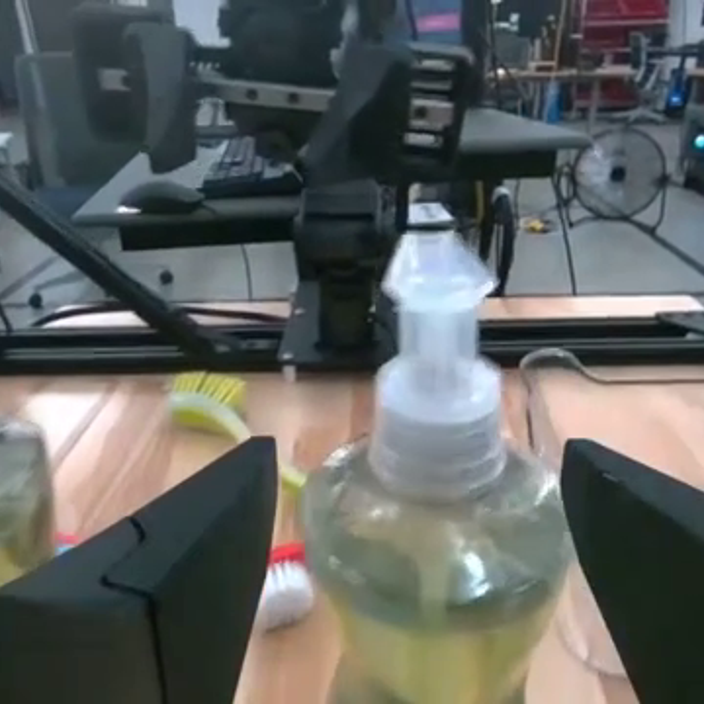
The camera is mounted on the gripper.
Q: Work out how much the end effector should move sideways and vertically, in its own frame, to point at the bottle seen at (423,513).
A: right 0.3 cm and down 2.3 cm
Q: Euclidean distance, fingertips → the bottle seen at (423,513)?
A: 2.9 cm
